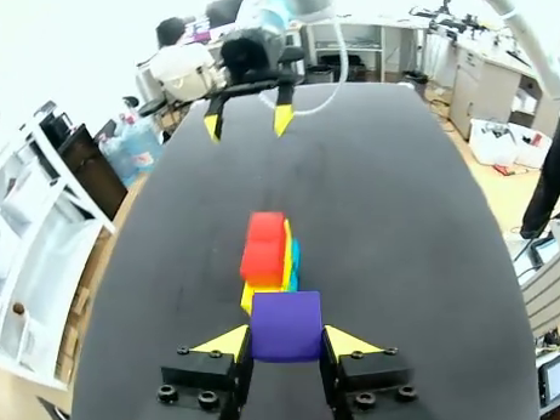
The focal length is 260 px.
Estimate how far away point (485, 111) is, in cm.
132.2
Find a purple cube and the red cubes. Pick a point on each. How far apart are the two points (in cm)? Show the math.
Purple cube: at (286, 324), depth ≈ 10.7 cm
Red cubes: at (266, 248), depth ≈ 21.4 cm
Gap across the image ≈ 3.2 cm
Depth gap = 21.4 - 10.7 = 10.7 cm
Straight-line distance = sqrt(gap across the image^2 + depth gap^2) = sqrt(3.2^2 + 10.7^2) = 11.2 cm
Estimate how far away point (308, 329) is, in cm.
10.8
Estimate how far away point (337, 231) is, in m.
0.36
